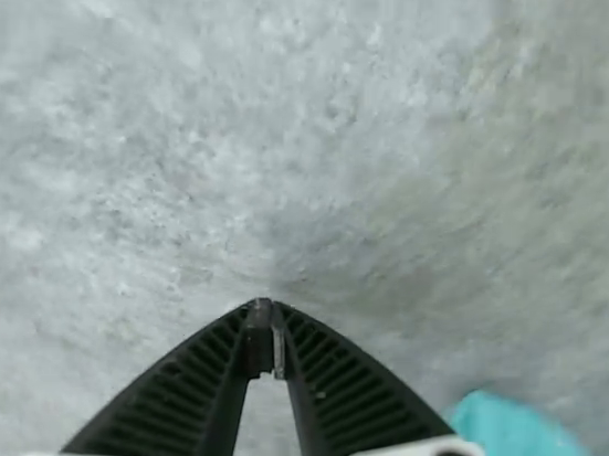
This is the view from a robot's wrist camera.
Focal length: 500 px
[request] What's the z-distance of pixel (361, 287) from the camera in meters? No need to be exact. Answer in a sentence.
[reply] The distance from the camera to pixel (361, 287) is 0.13 m.
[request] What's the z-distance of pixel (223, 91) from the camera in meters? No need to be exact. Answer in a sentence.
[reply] The distance from the camera to pixel (223, 91) is 0.12 m.
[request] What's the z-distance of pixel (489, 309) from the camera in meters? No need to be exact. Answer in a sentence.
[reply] The distance from the camera to pixel (489, 309) is 0.14 m.
